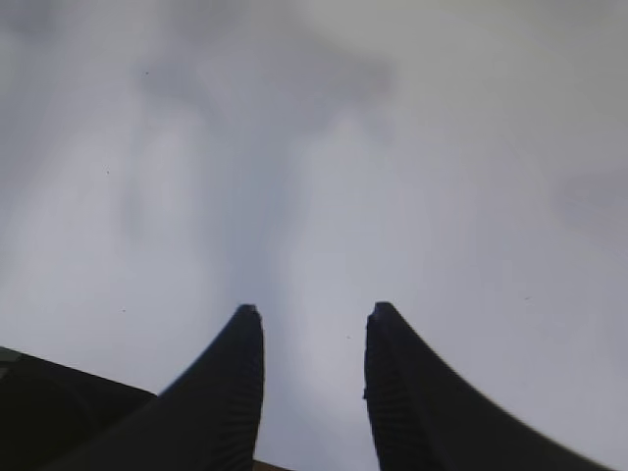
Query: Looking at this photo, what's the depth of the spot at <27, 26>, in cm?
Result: 33.2
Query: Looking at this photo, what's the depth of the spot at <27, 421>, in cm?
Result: 34.6
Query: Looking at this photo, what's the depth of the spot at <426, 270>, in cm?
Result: 34.5
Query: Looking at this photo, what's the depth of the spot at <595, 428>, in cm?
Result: 35.3
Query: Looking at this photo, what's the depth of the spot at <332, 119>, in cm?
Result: 33.9
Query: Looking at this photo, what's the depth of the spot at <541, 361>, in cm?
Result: 35.0
